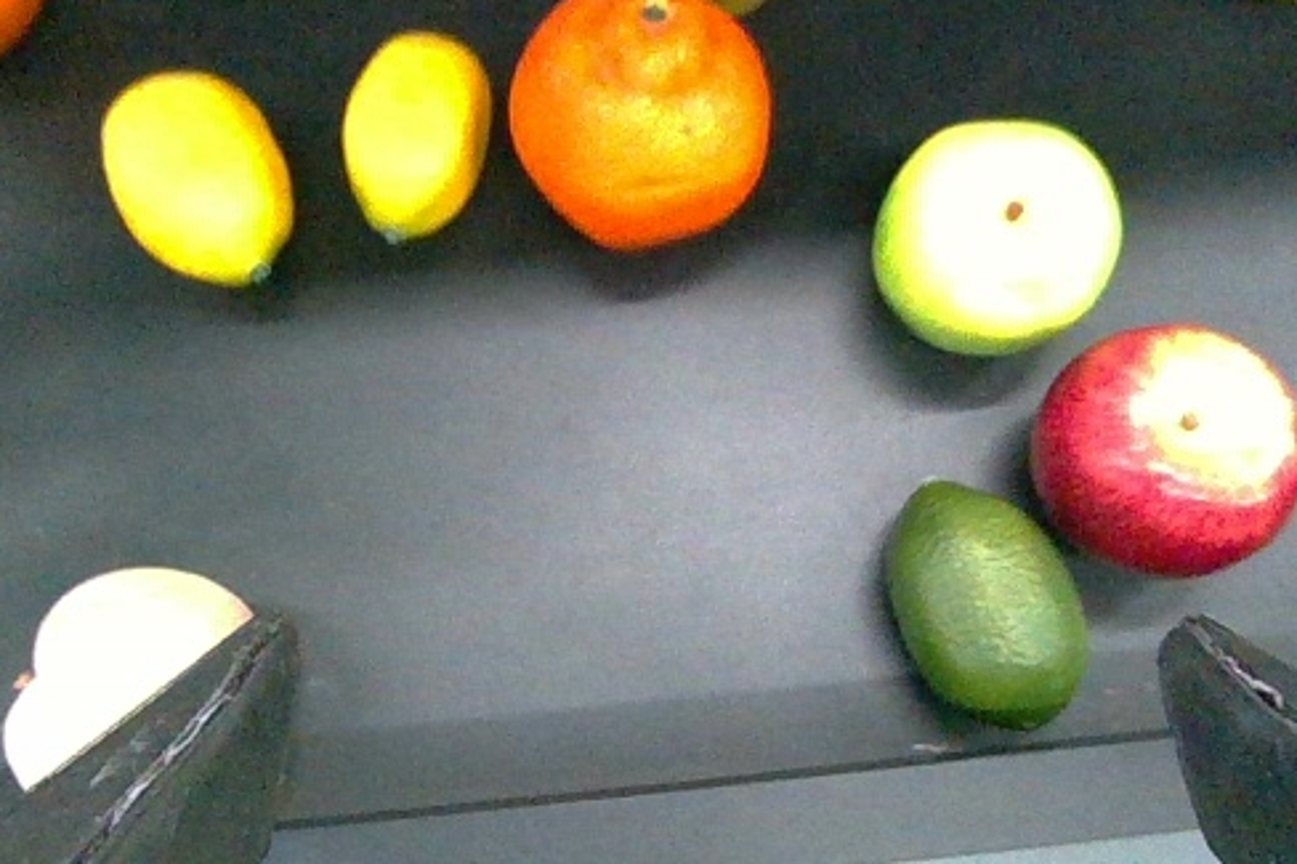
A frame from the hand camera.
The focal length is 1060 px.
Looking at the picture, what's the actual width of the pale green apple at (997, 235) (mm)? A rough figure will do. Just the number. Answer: 86
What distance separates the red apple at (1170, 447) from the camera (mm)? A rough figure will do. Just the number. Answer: 336
